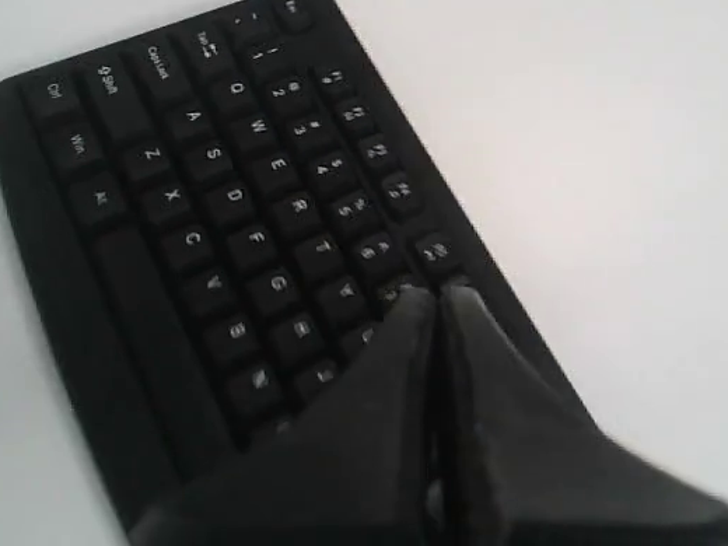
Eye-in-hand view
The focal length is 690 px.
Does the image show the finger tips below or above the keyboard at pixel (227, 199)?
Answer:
below
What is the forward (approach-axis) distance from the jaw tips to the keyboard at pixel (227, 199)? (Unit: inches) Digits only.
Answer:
5.1
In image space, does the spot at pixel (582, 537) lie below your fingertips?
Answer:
yes
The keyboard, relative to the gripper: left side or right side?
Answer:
left
